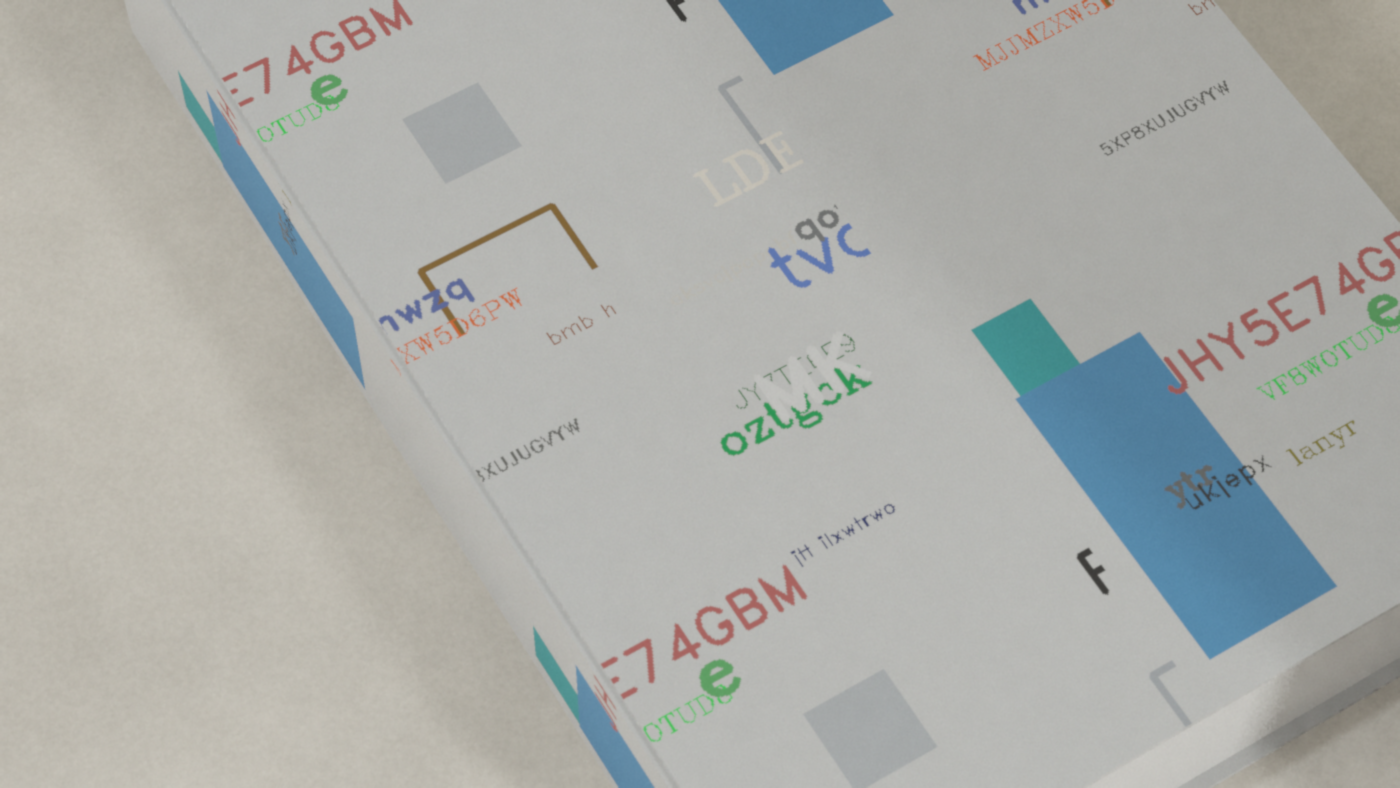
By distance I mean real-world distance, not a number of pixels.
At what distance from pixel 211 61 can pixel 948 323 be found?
4.10 inches

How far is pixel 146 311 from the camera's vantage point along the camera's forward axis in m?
0.454

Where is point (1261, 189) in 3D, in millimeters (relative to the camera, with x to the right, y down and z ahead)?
(73, -27, 429)

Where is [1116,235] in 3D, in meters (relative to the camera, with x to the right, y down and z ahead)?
(0.054, -0.020, 0.426)

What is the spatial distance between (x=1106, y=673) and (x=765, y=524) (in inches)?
1.78

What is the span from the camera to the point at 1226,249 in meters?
0.425

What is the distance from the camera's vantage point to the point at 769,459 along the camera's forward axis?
0.410 meters

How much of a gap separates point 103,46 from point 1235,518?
179 mm

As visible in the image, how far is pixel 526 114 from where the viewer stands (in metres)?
0.435

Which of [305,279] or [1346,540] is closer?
[1346,540]

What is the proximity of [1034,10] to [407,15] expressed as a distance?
84mm

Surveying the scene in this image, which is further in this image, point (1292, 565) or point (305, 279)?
point (305, 279)

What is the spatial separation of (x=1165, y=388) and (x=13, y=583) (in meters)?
0.152

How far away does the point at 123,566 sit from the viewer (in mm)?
435

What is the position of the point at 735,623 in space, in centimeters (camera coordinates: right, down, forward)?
(0.4, 2.8, 39.9)

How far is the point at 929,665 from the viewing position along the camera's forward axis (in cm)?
39.6

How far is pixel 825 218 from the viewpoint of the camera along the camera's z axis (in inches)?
16.81

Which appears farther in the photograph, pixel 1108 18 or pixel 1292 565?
pixel 1108 18

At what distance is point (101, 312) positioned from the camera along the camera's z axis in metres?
0.454

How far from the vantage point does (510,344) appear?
1.370 ft

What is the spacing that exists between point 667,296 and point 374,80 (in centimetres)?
5.1
